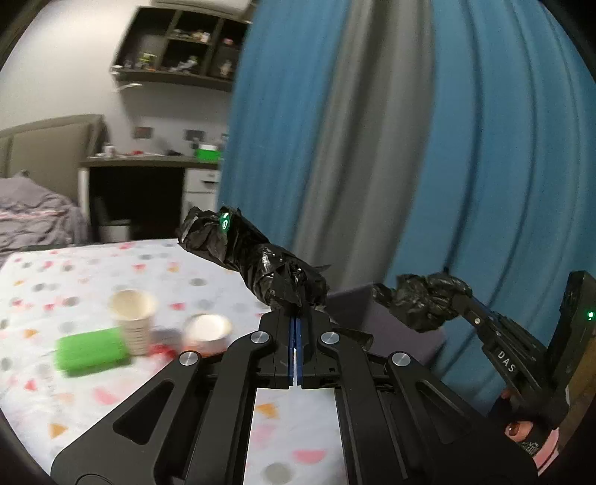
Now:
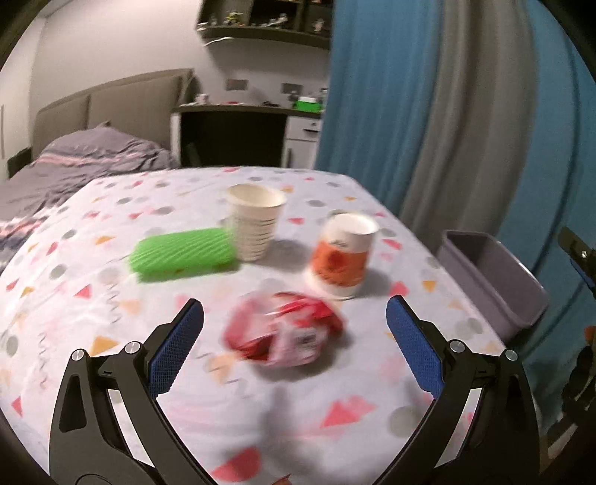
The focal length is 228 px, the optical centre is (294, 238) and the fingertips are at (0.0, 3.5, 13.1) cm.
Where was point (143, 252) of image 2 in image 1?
[63, 354]
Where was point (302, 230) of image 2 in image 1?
[181, 317]
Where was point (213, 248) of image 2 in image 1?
[110, 349]
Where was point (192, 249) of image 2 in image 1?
[96, 351]
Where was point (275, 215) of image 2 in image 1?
[147, 323]
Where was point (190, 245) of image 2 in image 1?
[94, 348]
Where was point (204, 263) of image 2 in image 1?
[108, 361]
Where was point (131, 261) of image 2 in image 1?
[56, 362]
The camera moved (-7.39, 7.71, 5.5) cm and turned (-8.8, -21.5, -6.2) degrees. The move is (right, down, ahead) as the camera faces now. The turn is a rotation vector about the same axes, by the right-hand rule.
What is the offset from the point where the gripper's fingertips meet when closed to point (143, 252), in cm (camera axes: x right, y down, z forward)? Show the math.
In image 1: (63, 354)
Lens distortion: too large to triangulate
Depth by eye ≈ 21.9 cm
Right of the camera ≈ -17.4 cm
Down from the camera ≈ 1.6 cm
Offset = (right, down, depth) − fingertips = (-17.4, 1.6, 21.9) − (0.0, 3.5, 13.1) = (-17.4, -1.9, 8.8) cm
Between the fingers? no
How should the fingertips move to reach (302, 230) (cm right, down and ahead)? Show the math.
In image 1: (181, 317)
Lens distortion: too large to triangulate
Depth by eye ≈ 35.8 cm
Right of the camera = (x − centre x) × depth / focal length = (302 − 294) × 35.8 / 228 = 1.3 cm
Down from the camera = (y − centre y) × depth / focal length = (230 − 238) × 35.8 / 228 = -1.3 cm
Offset = (right, down, depth) − fingertips = (1.3, -1.3, 35.8) − (0.0, 3.5, 13.1) = (1.3, -4.8, 22.7) cm
Between the fingers? no
